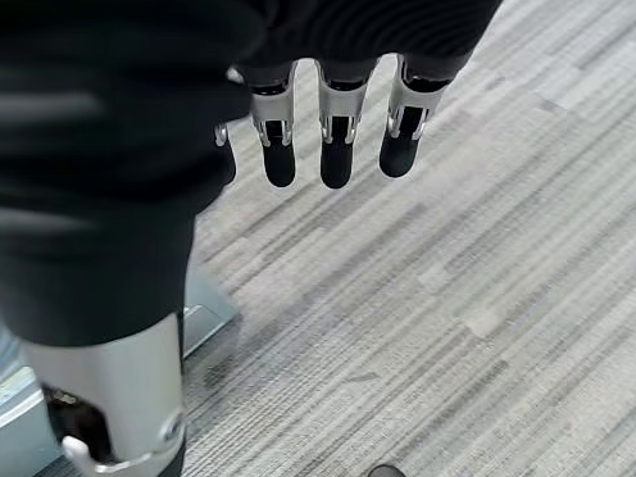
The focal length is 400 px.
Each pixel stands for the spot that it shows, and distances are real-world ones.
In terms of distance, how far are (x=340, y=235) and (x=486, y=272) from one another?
0.253 metres

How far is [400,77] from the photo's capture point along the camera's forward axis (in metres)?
0.132

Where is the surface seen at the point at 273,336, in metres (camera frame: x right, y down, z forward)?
(-0.074, 0.165, 0.671)

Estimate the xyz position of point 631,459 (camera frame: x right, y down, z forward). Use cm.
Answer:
(40.7, 28.8, 52.6)

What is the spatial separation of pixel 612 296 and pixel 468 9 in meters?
0.693

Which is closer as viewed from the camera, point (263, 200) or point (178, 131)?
point (178, 131)

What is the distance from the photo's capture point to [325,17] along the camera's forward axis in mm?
84

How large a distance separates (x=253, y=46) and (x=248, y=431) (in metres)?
0.630

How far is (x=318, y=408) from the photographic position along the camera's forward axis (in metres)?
0.604

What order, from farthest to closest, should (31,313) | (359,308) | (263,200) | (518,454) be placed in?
(263,200)
(359,308)
(518,454)
(31,313)

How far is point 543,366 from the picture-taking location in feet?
1.947

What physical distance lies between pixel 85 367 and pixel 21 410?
0.559 meters

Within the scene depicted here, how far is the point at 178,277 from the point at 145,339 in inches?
0.53

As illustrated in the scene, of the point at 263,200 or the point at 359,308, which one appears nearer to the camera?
the point at 359,308

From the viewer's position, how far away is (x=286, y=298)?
0.702 metres

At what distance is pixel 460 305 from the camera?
2.144 feet

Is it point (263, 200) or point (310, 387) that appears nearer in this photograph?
point (310, 387)

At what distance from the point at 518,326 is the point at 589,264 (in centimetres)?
15.5

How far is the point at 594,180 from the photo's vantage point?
0.734 meters

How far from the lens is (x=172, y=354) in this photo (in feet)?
0.242

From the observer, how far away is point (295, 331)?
669mm

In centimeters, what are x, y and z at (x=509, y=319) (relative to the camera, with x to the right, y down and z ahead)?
(29.4, 12.6, 63.3)

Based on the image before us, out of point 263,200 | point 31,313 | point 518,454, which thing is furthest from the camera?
point 263,200
